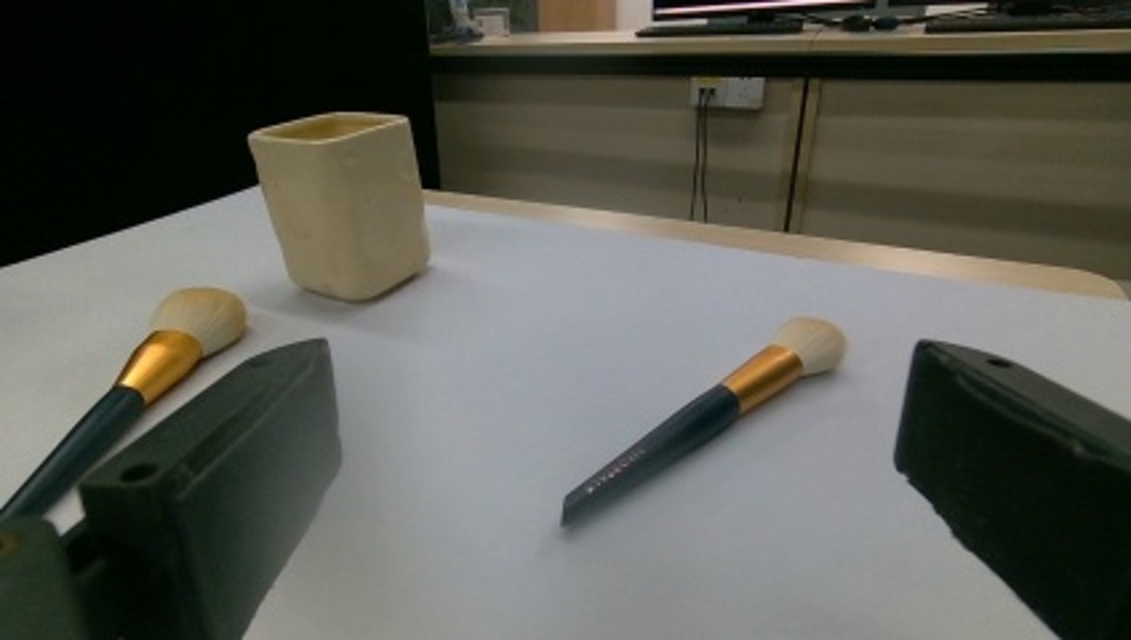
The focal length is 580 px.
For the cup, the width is 9.5cm.
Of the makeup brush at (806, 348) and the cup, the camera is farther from the cup.
